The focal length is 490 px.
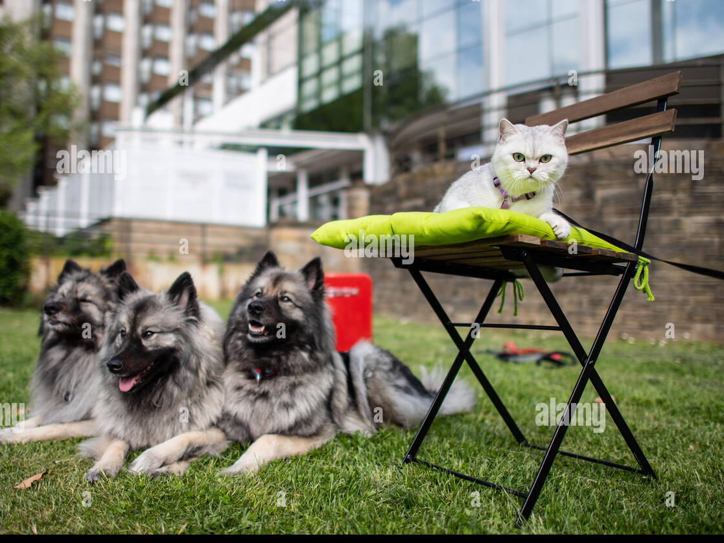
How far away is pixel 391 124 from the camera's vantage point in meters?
16.9

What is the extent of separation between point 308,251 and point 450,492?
13531mm

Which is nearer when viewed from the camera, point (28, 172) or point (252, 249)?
point (252, 249)

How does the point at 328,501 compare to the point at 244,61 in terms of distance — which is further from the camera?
the point at 244,61

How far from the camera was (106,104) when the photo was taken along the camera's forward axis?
37.1 metres

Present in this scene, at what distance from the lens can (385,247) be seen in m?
2.39

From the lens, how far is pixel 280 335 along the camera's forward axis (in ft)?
9.96

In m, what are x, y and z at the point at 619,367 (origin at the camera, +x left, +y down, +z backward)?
(-3.27, 1.21, -6.09)

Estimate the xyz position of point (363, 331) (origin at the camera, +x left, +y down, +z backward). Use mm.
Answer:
(-25, 680, -5557)

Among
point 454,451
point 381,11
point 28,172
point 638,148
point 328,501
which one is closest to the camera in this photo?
point 328,501

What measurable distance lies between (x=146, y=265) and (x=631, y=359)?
13250 mm

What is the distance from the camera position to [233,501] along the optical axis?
7.80 feet

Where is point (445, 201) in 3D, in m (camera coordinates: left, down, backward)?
(-0.44, -0.37, -2.56)

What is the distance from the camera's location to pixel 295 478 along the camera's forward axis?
2639 mm

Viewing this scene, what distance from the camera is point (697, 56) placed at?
10.4 m

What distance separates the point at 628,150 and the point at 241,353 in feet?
27.4

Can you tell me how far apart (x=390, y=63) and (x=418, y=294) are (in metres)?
9.09

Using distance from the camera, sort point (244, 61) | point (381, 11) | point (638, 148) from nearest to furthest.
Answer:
point (638, 148)
point (381, 11)
point (244, 61)

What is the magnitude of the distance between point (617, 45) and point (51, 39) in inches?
1474

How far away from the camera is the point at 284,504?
2348 millimetres

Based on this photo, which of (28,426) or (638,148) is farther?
(638,148)

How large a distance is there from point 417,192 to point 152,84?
3604 centimetres

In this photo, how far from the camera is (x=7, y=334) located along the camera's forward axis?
8.35m
